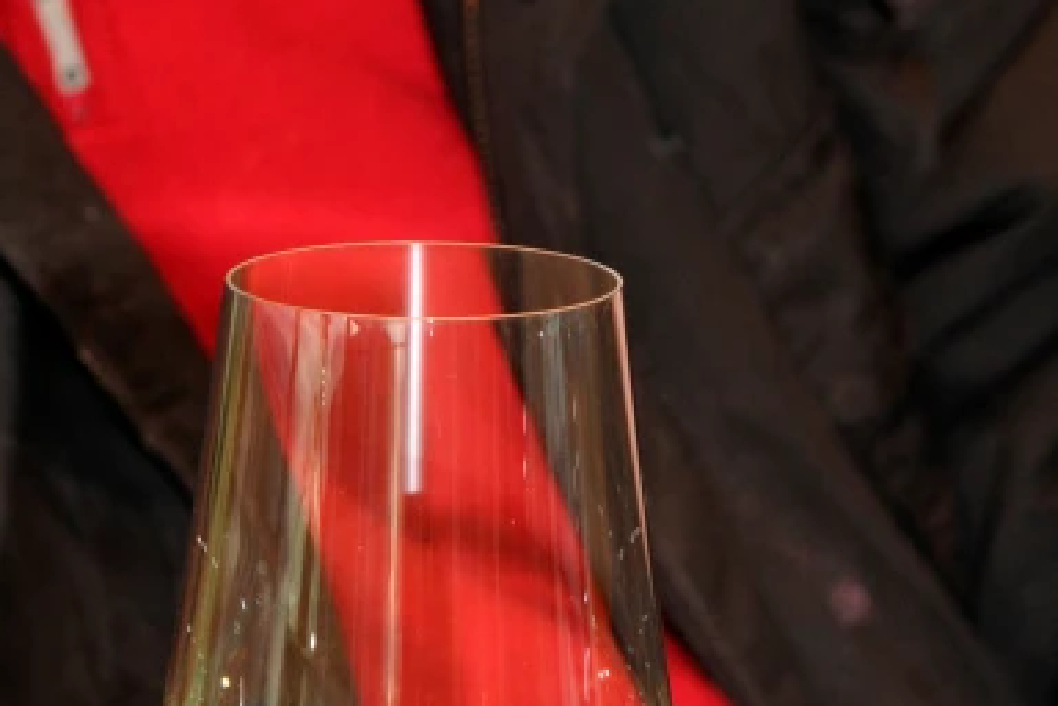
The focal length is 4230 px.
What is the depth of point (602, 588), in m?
0.619
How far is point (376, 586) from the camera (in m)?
0.610
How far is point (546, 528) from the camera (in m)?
0.611
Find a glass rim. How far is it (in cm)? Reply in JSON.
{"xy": [464, 246], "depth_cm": 64.3}
